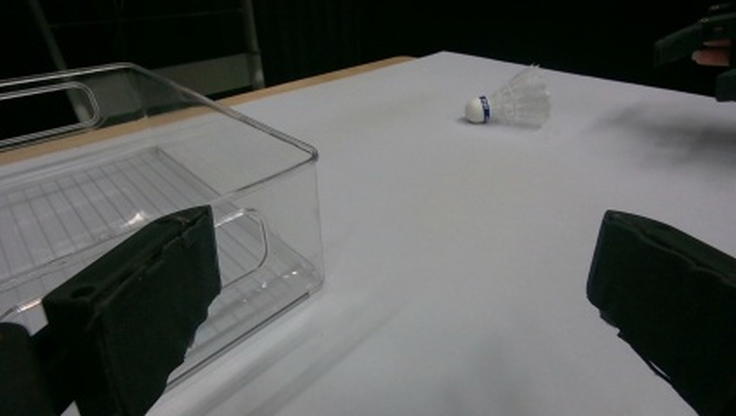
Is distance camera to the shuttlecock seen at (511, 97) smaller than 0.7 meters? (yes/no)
yes
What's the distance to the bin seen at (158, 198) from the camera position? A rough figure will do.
Maybe 0.28 meters.
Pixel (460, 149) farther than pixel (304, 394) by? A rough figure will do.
Roughly 0.20 meters.
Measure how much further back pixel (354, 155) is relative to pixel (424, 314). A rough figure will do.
Depth difference is 0.15 meters.
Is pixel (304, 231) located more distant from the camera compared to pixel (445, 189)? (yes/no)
no
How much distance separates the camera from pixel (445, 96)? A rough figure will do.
That's 0.48 meters.
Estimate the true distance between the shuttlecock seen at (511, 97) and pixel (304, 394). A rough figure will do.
The distance is about 0.36 meters.
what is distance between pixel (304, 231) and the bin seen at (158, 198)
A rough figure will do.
The distance is about 0.16 meters.
